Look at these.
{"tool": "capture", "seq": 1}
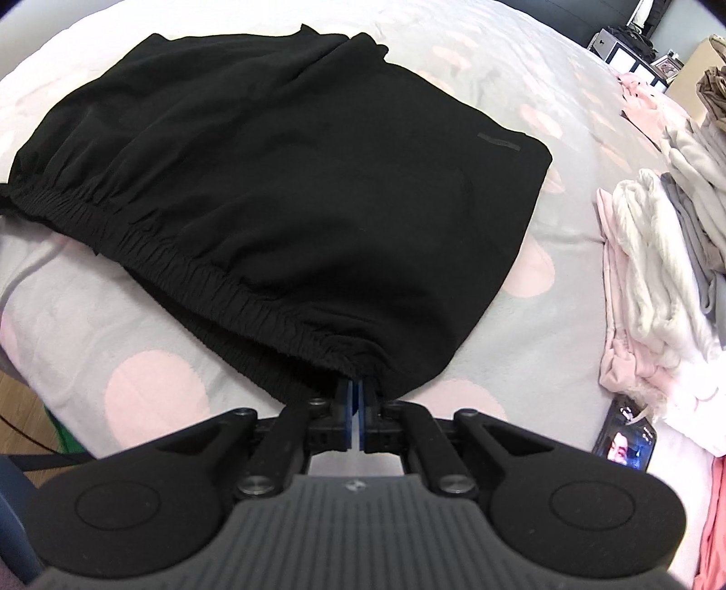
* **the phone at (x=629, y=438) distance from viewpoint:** 20 cm.
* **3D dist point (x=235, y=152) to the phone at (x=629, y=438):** 38 cm.
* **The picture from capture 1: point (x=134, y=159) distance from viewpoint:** 19 cm.
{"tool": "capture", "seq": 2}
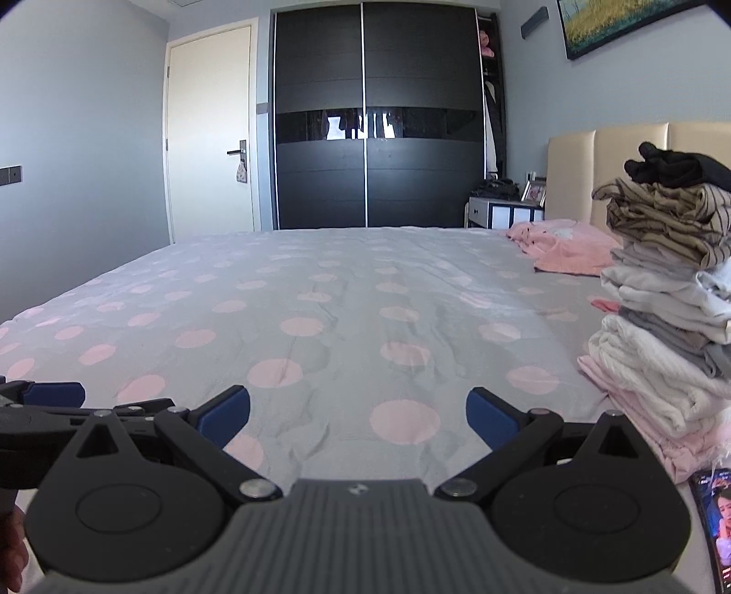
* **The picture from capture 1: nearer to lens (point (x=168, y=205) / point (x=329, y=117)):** Point (x=168, y=205).
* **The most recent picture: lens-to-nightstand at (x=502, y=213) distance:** 169 cm.
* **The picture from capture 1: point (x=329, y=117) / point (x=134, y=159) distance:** 17 cm.
